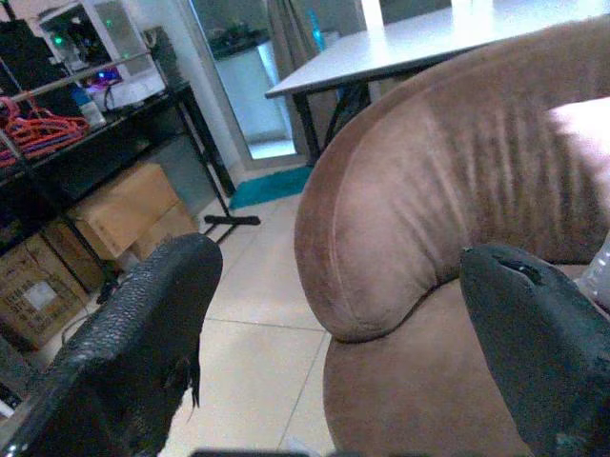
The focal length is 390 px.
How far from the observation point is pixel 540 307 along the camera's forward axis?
0.070 metres

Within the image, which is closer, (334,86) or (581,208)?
(581,208)

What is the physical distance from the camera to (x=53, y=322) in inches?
63.15

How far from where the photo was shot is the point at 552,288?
0.238ft

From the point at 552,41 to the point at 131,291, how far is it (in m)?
0.773

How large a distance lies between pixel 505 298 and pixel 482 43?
0.818 meters

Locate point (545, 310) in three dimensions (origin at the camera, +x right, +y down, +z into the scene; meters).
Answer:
(0.041, 0.015, 0.069)

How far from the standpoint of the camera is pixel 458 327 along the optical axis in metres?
0.620

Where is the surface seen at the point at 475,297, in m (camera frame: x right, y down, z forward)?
(0.041, 0.017, 0.097)

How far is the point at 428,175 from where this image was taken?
66.4 centimetres

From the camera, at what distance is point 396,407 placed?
0.543 metres

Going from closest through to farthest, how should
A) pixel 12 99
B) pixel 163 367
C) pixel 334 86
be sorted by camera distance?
pixel 163 367 < pixel 334 86 < pixel 12 99

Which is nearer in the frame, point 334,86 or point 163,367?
point 163,367

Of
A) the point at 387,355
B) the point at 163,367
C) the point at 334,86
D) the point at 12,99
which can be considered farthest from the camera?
the point at 12,99

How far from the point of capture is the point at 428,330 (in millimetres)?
637

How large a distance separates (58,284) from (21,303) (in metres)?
0.150

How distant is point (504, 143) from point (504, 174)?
0.052 meters

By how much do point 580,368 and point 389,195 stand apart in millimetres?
591

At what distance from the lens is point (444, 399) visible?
525mm

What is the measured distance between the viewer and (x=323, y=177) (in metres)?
0.650

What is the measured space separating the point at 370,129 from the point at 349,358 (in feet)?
1.285

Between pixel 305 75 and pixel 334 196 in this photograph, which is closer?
pixel 334 196

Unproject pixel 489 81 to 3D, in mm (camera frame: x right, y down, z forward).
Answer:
(299, -247, 652)
